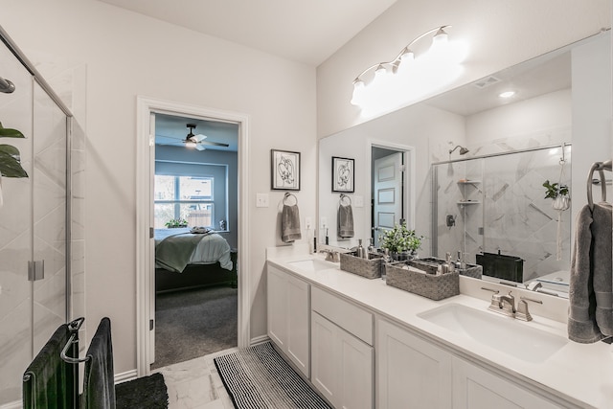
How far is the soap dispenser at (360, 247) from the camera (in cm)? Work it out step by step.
Edge pixels: (361, 239), (361, 258)
Actual span: about 15.0 cm
Span in the image = 258 - 239 = 19 px
Focal length: about 270 px
Distance = focal length * actual span / span in the image = 270 * 15.0 / 19 = 213.2 cm
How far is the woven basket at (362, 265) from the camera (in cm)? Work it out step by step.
Edge pixels: (339, 263), (384, 269)
Actual span: about 30.3 cm
Span in the image = sqrt((384 - 339)^2 + (269 - 263)^2) = 45 px
Distance = focal length * actual span / span in the image = 270 * 30.3 / 45 = 181.8 cm
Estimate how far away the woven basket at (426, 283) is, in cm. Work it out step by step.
Edge pixels: (385, 270), (459, 289)
Actual span: about 39.4 cm
Span in the image = sqrt((459 - 385)^2 + (289 - 270)^2) = 76 px
Distance = focal length * actual span / span in the image = 270 * 39.4 / 76 = 140.0 cm
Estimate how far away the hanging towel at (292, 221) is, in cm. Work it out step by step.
Edge pixels: (288, 204), (290, 242)
Actual span: about 34.7 cm
Span in the image = sqrt((290 - 288)^2 + (242 - 204)^2) = 38 px
Distance = focal length * actual span / span in the image = 270 * 34.7 / 38 = 246.6 cm
